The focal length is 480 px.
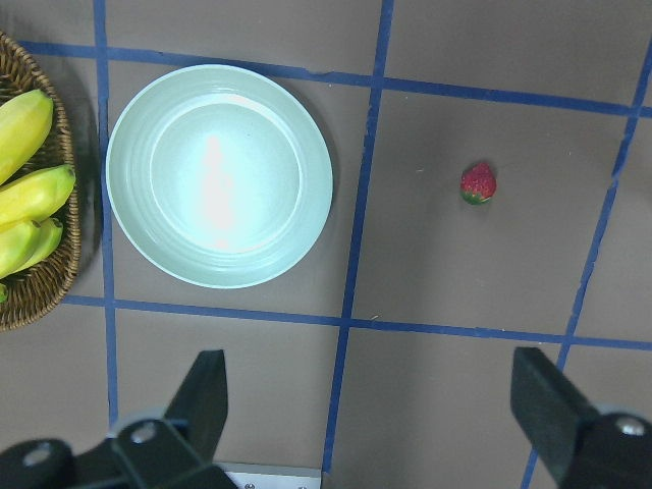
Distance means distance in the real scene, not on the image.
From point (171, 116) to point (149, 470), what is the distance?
14.74 inches

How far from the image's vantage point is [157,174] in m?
0.428

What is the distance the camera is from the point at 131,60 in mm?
407

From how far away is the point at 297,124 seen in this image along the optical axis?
1.355 ft

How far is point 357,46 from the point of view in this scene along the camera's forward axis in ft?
1.342

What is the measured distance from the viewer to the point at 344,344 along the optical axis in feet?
1.635

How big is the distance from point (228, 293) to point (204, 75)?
0.676 ft

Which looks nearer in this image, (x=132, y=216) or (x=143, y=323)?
(x=132, y=216)

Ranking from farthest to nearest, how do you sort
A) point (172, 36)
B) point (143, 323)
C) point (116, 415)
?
point (116, 415) > point (143, 323) > point (172, 36)

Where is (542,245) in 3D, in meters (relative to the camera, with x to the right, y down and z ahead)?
(0.206, 0.002, 0.471)

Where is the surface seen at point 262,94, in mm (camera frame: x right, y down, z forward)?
(-61, -126, 404)

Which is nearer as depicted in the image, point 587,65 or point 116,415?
point 587,65

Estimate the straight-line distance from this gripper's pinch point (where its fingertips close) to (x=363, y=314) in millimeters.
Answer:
331

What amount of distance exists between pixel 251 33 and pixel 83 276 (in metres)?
0.281

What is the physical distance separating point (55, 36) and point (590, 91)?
46.7 cm

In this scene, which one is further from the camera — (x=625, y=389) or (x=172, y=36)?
(x=625, y=389)

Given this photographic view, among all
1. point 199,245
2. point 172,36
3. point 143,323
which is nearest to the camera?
point 172,36

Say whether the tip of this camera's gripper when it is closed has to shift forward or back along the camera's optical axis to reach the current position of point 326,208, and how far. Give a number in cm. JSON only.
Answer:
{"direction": "forward", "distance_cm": 27.2}

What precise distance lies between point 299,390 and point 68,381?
24.3 centimetres

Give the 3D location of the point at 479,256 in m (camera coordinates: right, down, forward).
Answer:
(0.144, 0.013, 0.473)

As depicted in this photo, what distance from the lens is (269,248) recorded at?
44.9 centimetres

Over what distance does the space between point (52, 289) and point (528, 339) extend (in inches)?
18.59

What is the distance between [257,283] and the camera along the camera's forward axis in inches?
17.51

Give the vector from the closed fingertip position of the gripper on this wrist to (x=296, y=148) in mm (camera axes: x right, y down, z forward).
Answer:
(-44, -123, 265)

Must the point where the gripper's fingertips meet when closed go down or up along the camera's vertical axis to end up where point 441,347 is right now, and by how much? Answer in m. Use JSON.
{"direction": "down", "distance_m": 0.072}

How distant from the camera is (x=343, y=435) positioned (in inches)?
21.02

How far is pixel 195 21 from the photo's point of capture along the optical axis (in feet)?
1.310
